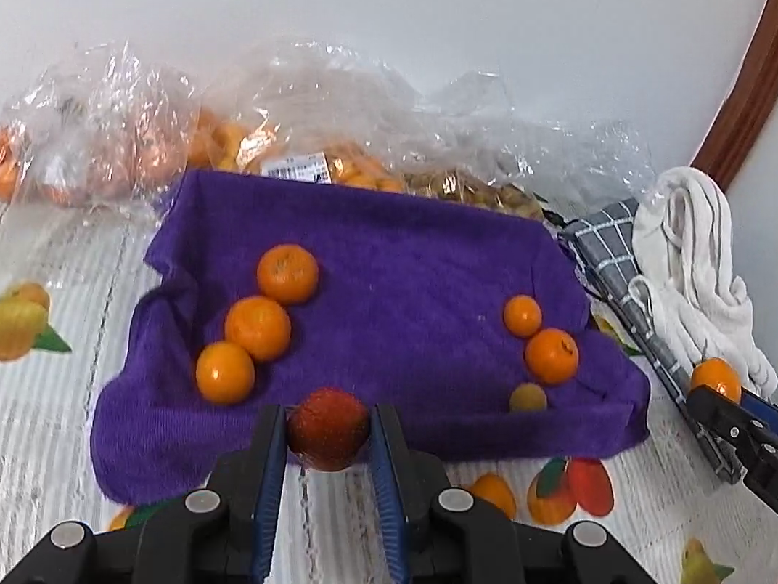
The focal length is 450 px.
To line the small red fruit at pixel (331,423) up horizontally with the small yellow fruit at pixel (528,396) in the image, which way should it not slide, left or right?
left
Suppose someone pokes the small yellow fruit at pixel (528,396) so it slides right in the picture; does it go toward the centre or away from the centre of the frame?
away from the centre
